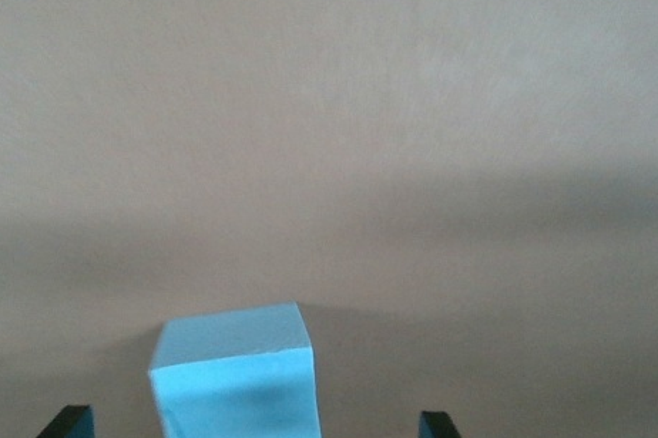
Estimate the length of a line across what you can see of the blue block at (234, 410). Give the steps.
Real span ≈ 5.5 cm
Edges: (161, 424), (316, 396)
Span in pixels = √((316 - 161)² + (424 - 396)²) = 158 px
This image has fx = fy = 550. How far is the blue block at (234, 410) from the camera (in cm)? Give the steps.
Distance = focal length × real span / span in pixels = 550 × 5.5 / 158 = 19.1 cm
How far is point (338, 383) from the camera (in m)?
0.259
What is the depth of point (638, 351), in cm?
27.1
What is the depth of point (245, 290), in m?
0.249
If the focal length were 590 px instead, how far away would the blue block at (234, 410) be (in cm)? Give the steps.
Distance = focal length × real span / span in pixels = 590 × 5.5 / 158 = 20.5 cm
